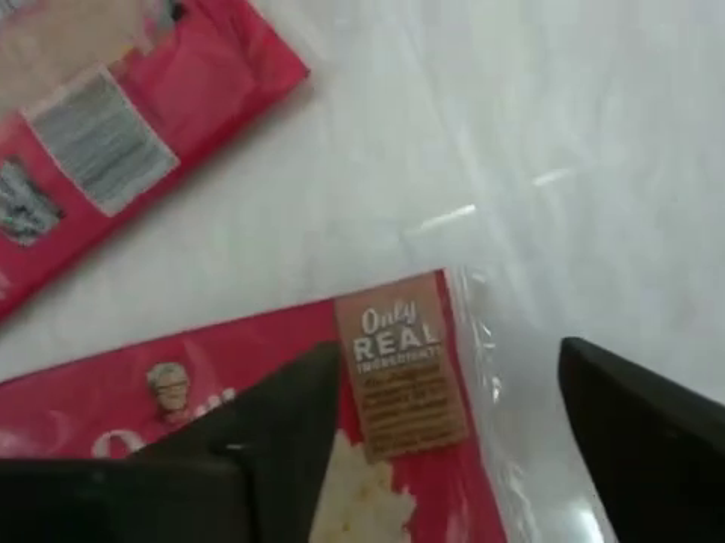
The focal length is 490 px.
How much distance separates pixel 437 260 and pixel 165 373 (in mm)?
78

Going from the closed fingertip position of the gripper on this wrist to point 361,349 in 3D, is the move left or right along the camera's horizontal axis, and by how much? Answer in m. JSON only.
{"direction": "left", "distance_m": 0.019}

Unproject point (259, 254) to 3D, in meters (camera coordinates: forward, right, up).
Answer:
(0.145, -0.030, 0.005)

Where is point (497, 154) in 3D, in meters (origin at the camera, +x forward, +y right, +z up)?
(0.136, 0.039, 0.033)

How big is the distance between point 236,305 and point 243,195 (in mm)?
32

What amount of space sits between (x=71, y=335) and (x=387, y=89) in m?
0.119

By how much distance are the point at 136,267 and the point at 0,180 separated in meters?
0.043

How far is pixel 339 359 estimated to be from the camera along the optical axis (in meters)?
0.101

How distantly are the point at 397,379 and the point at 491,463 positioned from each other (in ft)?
0.121

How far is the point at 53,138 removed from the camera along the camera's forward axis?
0.143 m

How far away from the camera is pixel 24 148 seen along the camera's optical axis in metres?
0.144

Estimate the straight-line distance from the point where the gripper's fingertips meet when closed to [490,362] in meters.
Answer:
0.029

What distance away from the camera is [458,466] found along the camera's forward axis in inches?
4.70

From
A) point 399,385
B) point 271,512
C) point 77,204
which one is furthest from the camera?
point 77,204

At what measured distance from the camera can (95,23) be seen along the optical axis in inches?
5.71

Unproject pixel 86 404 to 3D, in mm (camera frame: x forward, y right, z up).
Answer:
(132, -72, -35)

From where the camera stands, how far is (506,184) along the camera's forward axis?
0.443ft

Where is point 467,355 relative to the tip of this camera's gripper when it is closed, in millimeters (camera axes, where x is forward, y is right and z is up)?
(24, 10, -4)

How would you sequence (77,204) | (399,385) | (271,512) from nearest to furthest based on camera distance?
1. (271,512)
2. (399,385)
3. (77,204)

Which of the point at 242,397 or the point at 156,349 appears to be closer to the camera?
the point at 242,397

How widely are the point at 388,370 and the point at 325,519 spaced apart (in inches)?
1.57

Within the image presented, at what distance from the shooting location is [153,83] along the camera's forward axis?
0.140m

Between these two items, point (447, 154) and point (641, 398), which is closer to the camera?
point (641, 398)

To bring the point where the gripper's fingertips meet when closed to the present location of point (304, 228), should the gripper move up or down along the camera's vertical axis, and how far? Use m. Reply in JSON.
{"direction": "up", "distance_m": 0.032}

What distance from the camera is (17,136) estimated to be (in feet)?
0.474

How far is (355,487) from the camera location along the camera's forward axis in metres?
0.121

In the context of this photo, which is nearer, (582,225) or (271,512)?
(271,512)
